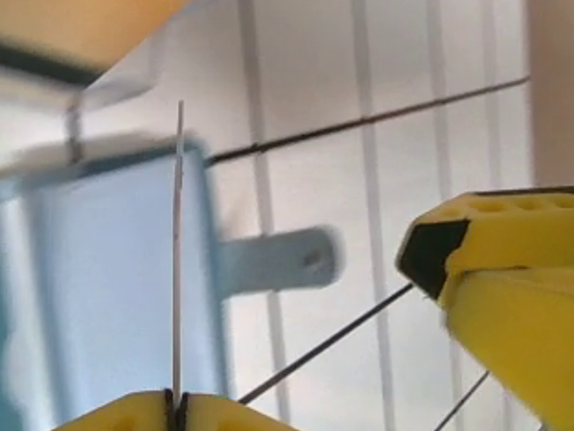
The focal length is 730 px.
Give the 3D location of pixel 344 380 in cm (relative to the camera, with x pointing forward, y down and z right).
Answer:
(37.6, 8.1, 2.7)

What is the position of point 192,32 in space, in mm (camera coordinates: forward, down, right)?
(265, -68, -35)

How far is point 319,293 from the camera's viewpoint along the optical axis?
0.350 metres

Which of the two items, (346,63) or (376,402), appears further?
(376,402)

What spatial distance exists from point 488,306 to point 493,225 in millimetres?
45

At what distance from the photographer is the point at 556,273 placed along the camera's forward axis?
0.559 ft

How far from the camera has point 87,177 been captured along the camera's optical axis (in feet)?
0.711

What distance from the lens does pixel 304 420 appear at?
34.4 cm

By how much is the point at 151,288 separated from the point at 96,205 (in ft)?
0.122

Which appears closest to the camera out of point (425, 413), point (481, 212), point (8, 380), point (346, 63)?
point (8, 380)

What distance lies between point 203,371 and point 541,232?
0.411 feet

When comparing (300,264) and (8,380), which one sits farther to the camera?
(300,264)

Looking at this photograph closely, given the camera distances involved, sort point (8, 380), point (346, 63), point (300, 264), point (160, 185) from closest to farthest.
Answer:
1. point (8, 380)
2. point (160, 185)
3. point (300, 264)
4. point (346, 63)

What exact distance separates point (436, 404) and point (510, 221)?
29.4 cm

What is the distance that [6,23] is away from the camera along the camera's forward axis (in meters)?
0.166

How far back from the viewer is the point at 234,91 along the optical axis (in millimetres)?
289

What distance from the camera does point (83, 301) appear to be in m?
0.213

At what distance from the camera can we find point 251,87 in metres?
0.298

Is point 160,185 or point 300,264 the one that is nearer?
point 160,185

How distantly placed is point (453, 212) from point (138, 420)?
5.75 inches

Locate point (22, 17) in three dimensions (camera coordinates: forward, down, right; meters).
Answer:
(0.166, -0.048, -0.064)

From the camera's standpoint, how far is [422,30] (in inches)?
17.53

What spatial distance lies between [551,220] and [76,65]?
0.136 m
